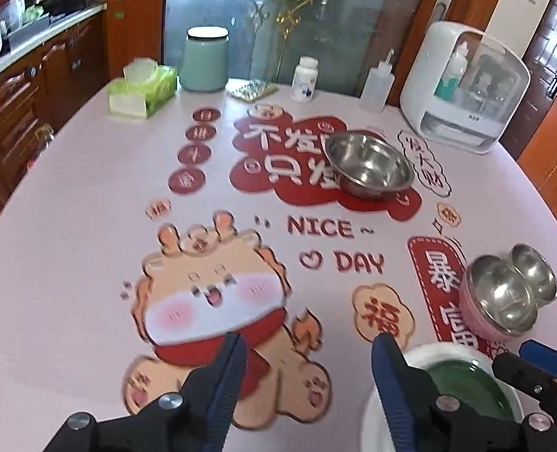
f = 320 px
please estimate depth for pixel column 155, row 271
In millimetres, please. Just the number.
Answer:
357
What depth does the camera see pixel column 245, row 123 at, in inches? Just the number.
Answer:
23.7
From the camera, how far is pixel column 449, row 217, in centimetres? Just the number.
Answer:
51.0
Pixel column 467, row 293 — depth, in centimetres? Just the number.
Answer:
33.5
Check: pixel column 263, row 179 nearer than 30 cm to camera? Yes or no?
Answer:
No.
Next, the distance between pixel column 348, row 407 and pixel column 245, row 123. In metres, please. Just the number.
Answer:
0.516
